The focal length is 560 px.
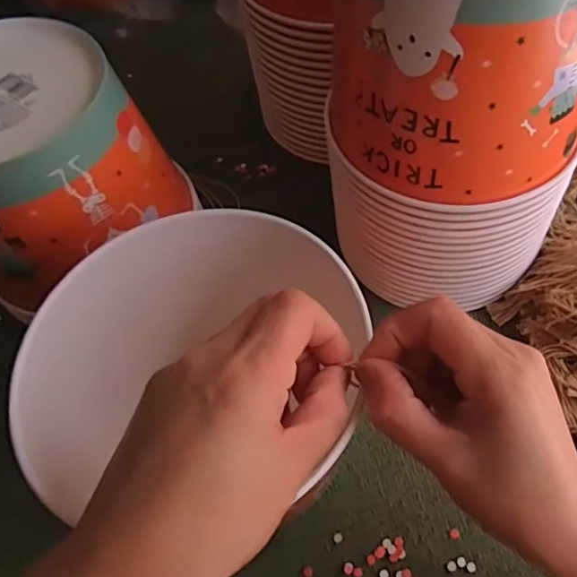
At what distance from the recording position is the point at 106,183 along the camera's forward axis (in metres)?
0.358

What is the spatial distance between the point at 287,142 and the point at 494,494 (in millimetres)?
377

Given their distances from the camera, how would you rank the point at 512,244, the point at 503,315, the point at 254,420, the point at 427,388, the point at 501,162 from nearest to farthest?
the point at 254,420, the point at 427,388, the point at 501,162, the point at 512,244, the point at 503,315

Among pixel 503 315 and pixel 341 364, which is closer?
pixel 341 364

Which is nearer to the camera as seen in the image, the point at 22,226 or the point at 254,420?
the point at 254,420

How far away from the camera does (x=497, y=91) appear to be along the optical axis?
0.243 m

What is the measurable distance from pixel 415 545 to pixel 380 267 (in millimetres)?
186

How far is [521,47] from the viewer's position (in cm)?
22.6

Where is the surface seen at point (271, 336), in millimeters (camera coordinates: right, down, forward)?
(-5, 17, 212)

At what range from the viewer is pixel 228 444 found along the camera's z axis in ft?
0.631

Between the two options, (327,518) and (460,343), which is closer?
(460,343)

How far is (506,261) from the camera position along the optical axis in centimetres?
36.1

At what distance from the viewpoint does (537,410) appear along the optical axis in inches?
8.27

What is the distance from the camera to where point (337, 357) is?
0.807 feet

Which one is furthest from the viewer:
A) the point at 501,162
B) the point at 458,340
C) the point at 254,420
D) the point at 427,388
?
the point at 501,162

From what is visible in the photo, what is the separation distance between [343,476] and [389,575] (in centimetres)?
6.3

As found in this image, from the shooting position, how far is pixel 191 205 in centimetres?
45.3

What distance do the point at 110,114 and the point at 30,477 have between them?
20.7 centimetres

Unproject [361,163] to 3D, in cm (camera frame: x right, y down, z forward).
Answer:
(4.4, -7.4, 32.1)

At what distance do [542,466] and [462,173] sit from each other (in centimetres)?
15.1

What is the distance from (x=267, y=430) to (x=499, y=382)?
91 millimetres

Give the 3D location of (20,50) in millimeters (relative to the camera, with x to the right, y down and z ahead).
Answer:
(-165, -151, 374)

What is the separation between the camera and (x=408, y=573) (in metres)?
0.332
